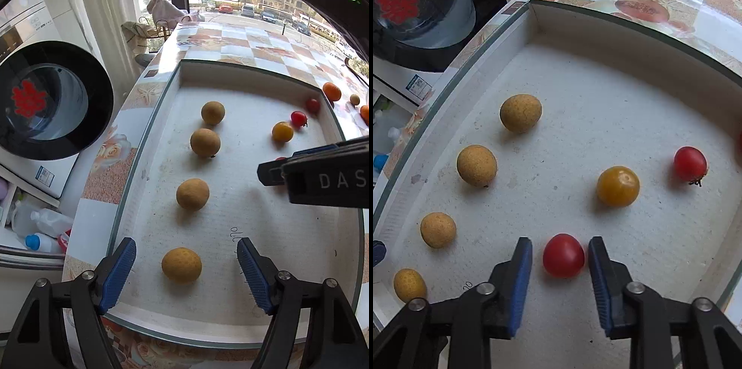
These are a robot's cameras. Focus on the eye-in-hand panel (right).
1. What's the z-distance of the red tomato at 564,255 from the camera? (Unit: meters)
0.111 m
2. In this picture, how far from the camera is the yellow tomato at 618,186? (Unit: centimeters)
11.4 cm
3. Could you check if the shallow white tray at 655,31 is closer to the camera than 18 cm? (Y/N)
Y
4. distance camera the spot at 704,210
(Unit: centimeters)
11.9 cm
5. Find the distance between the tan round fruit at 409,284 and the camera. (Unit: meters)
0.128 m
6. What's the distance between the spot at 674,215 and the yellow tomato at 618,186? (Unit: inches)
1.7 in
